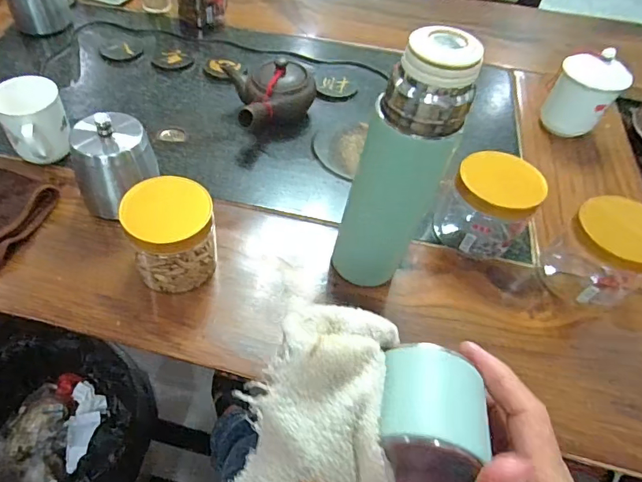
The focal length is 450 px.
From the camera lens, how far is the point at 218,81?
2.227ft

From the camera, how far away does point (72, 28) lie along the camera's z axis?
28.63 inches

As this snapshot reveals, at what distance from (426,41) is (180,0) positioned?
0.58 metres

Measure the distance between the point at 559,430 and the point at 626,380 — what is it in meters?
0.10

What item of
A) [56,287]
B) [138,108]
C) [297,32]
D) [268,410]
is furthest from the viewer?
[297,32]

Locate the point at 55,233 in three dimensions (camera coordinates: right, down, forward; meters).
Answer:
(-0.292, -0.009, 0.457)

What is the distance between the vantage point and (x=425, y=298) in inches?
18.45

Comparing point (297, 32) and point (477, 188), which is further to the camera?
point (297, 32)

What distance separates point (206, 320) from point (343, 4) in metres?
0.66

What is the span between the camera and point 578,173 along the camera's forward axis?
62.7 centimetres

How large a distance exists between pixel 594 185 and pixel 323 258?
36.5cm

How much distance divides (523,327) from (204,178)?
0.38 metres

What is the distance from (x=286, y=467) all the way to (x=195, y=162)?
0.42 meters

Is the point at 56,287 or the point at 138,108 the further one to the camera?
the point at 138,108

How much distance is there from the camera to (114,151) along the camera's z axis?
0.44 meters

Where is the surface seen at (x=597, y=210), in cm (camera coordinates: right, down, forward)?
(24.8, -2.5, 45.7)

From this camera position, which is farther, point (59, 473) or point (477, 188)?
point (59, 473)

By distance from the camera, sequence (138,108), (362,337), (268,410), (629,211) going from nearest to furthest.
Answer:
(268,410) < (362,337) < (629,211) < (138,108)

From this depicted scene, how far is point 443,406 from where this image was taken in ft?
0.79

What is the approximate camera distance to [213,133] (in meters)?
0.60

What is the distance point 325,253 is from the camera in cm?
48.5

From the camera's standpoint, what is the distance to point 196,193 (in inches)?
15.72

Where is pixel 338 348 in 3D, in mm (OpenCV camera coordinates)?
(8, 54, 224)
